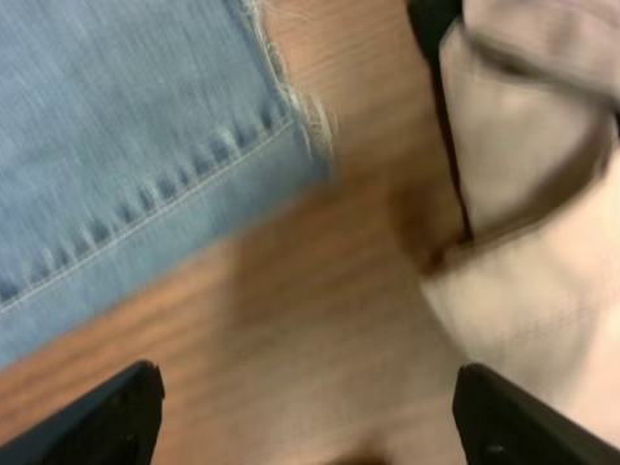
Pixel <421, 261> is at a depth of 16.0 centimeters.
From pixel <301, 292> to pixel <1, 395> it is 13.7 centimeters.
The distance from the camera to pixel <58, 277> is 16.5 centimeters.
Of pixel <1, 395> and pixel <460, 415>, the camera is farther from pixel <1, 395>.
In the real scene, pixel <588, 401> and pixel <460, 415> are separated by 5.3 centimeters, point to point.
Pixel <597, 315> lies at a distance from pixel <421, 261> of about 6.1 centimeters.
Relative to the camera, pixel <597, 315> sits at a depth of 10.9 centimeters.
